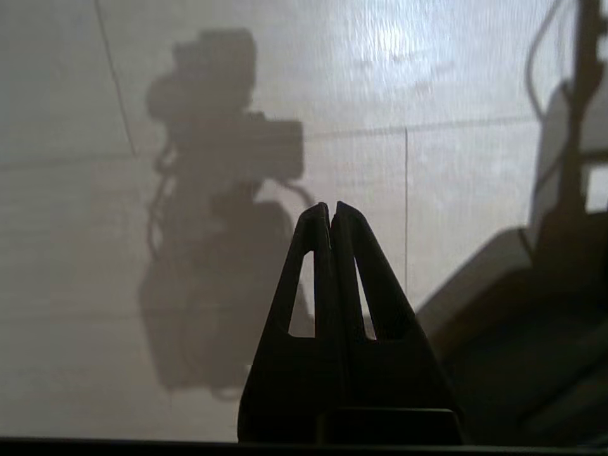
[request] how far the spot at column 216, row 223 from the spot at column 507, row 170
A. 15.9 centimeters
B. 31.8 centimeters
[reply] B.
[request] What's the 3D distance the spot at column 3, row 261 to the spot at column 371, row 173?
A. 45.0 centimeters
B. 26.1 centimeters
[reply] A.
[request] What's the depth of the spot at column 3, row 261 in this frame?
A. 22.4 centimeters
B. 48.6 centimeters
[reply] B.
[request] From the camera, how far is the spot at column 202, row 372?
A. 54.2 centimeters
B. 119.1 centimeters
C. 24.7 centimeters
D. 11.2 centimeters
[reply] A.
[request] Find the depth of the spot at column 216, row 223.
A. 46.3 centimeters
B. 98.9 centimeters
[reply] A.
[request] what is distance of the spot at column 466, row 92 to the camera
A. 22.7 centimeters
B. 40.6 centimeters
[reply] B.
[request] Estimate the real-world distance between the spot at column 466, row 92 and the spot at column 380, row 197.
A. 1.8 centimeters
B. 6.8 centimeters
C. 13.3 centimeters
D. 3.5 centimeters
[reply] C.
